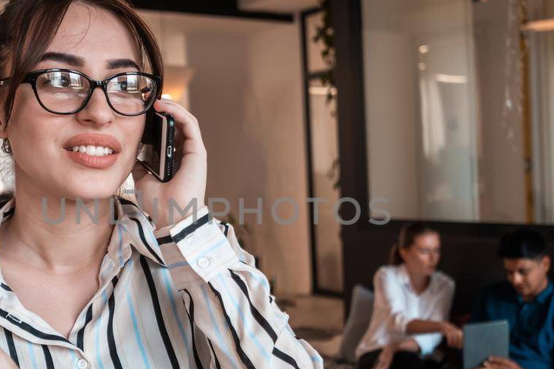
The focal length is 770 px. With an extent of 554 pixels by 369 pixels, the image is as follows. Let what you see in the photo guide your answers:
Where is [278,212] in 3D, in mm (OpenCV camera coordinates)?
(2, 348, 9378)

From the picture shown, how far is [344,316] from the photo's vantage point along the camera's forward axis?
15.7 ft

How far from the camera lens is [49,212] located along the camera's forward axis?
1099 mm

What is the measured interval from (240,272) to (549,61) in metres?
3.59

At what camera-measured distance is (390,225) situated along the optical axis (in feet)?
15.1

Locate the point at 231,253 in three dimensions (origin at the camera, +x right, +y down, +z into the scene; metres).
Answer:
(-0.06, 0.09, 1.04)

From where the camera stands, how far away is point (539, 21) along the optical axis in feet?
13.9

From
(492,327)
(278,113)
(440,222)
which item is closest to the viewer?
(492,327)

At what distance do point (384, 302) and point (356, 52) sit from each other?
1.76 m

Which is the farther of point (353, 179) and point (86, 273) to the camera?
point (353, 179)

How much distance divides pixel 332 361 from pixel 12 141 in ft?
11.1

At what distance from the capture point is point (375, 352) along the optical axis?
3610 millimetres

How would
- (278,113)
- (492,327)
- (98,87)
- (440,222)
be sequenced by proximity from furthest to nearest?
(278,113)
(440,222)
(492,327)
(98,87)

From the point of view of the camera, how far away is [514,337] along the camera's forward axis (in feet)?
11.1

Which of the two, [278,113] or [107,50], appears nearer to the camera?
[107,50]

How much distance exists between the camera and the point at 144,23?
1171 mm

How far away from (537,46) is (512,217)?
0.92 meters

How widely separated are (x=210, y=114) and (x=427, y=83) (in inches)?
193

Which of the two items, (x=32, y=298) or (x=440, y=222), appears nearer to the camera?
(x=32, y=298)

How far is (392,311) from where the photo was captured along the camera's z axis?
3.68 metres

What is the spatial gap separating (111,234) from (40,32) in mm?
315

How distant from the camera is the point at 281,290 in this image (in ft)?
28.9

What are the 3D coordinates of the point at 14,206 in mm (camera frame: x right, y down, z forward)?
(-412, 35, 1178)
